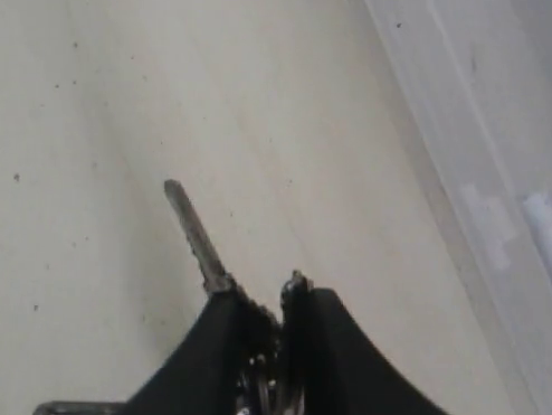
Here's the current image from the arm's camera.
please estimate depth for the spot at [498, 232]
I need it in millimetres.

about 225 millimeters

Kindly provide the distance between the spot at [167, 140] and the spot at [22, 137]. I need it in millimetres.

about 51 millimeters

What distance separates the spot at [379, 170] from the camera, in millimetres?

about 220 millimeters

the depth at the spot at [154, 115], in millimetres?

about 208 millimeters

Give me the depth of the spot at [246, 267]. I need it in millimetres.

about 209 millimeters

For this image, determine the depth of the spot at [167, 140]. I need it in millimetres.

about 208 millimeters

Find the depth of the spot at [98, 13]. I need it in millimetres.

about 207 millimeters

